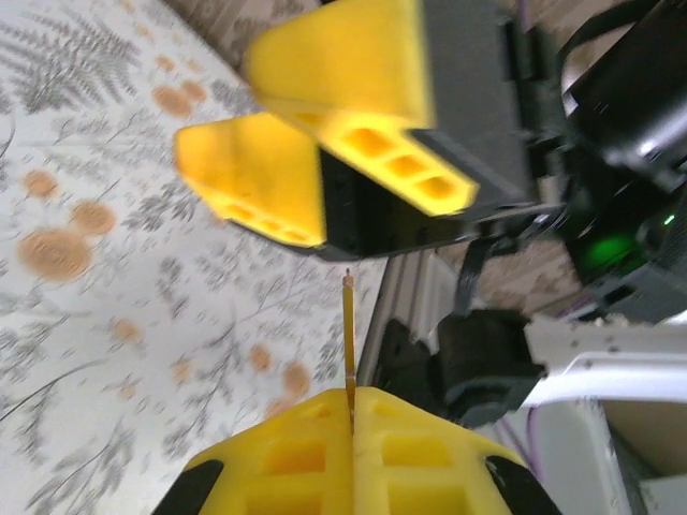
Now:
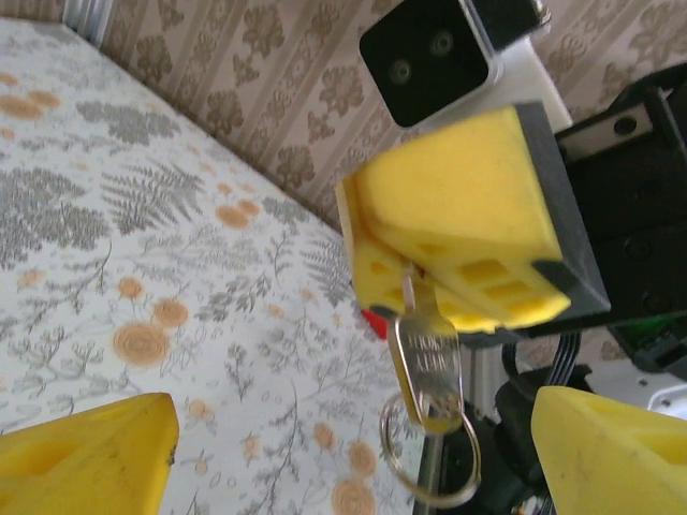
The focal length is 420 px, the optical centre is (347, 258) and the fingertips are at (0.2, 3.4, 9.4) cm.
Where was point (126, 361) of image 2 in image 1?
[36, 274]
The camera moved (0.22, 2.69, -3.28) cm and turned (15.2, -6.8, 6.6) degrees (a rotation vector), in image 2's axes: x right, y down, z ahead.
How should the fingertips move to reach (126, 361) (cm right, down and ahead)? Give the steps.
Same point in image 1: (36, 274)
Lens distortion: small
Without the rotation = (36, 274) rotated by (-15.2, 6.8, -6.6) degrees = (103, 417)
Parallax in y = 417 − 361 = 56 px
Pixels from centre = 417 − 258 = 159 px
Depth = (focal length × move down − pixels from centre × move ahead) / parallax = (420 × 2.69 − 159 × (-3.28)) / 56 = (1129.8 − (-521.52)) / 56 = 1651.32 / 56 = 29.5 cm
Right of the camera ≈ -15.7 cm
Down from the camera ≈ 7.3 cm
From the fingertips = (right, down, depth) − fingertips = (-15.7, 7.3, 29.5) − (0.2, 3.4, 9.4) = (-15.9, 3.9, 20.1) cm
Between the fingers? no
